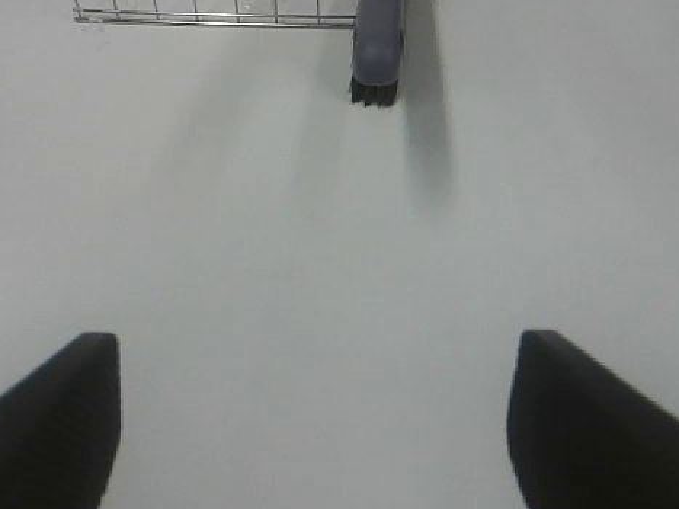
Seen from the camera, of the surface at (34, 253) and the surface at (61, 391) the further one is the surface at (34, 253).
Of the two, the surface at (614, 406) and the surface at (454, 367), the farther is the surface at (454, 367).
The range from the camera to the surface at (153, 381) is 15.5 in.
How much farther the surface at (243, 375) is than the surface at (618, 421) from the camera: 12.0 in.
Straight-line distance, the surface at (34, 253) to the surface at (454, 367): 10.3 in.
